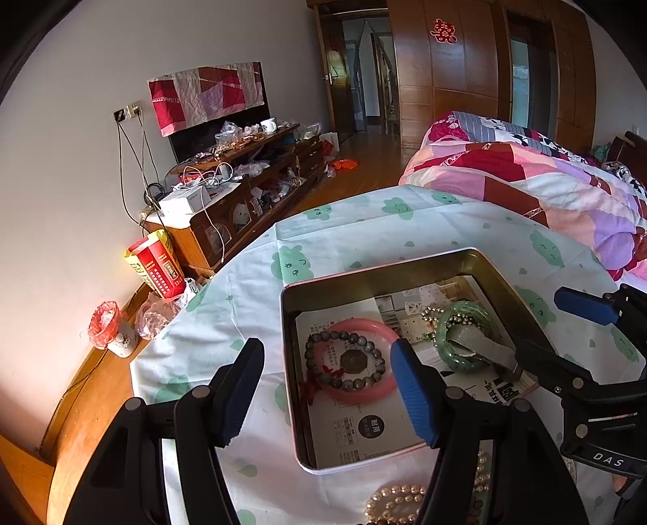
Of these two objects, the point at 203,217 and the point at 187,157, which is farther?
the point at 187,157

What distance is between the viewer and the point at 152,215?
1047 mm

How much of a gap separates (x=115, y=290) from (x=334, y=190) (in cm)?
165.9

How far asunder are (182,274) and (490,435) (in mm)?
1386

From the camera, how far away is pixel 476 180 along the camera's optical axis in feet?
1.605

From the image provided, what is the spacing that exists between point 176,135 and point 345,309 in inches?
53.93

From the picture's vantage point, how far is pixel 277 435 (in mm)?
155

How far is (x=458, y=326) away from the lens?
0.596 ft

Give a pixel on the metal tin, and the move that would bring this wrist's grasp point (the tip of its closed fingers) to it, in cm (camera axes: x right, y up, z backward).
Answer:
[477,265], offset (15.4, 4.8, -8.8)

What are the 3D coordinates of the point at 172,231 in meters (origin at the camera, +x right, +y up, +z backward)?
(-0.739, 0.227, -1.022)

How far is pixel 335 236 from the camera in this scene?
0.317 metres

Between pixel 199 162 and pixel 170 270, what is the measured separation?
0.584 m

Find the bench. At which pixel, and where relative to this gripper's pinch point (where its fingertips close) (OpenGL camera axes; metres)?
(404, 226), offset (0.106, 0.104, -0.188)

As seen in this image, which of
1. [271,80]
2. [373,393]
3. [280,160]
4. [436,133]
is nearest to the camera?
[373,393]

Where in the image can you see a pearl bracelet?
(394,503)

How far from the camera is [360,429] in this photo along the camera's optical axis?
0.509 feet

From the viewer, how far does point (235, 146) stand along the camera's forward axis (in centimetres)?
114.9

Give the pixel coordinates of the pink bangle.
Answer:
[380,394]

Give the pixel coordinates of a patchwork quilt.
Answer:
(546, 178)

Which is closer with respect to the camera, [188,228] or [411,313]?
[411,313]

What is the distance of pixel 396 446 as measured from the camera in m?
0.141

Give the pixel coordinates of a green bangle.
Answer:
[459,337]

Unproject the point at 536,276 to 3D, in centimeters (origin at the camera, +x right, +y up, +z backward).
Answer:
(26.0, 0.3, -22.5)
